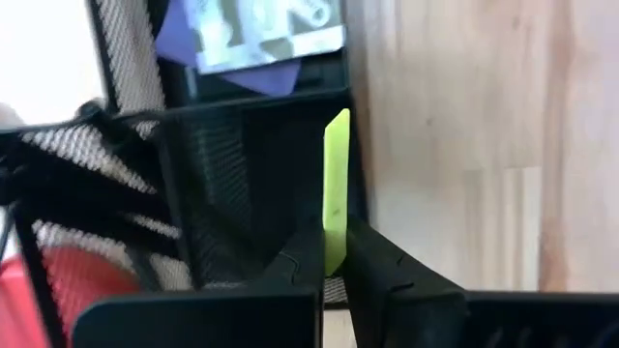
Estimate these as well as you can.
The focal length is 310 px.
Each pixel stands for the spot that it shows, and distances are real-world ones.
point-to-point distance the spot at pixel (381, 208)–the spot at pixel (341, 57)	8.6 centimetres
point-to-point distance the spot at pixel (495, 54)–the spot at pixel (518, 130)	4.1 centimetres
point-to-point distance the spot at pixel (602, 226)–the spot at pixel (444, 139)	9.8 centimetres
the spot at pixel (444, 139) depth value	16.8 centimetres
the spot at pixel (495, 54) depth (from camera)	15.7 centimetres
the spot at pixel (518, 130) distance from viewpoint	16.3 centimetres
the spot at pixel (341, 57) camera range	16.3 centimetres
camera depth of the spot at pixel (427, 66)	16.2 centimetres
